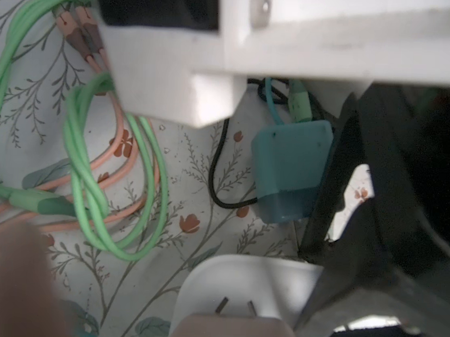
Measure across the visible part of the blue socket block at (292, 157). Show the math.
Actual span: about 4.5 cm
Endpoints: (289, 124), (300, 218)
Span in the image = sqrt((300 - 289)^2 + (218 - 124)^2) = 95 px
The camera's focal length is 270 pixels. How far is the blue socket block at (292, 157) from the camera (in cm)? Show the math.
Distance from the camera = focal length * actual span / span in the image = 270 * 4.5 / 95 = 12.8 cm
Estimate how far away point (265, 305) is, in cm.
12.1
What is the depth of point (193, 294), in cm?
12.0
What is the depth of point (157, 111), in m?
0.070
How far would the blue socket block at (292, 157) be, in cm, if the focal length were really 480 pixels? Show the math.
Distance from the camera = focal length * actual span / span in the image = 480 * 4.5 / 95 = 22.7 cm
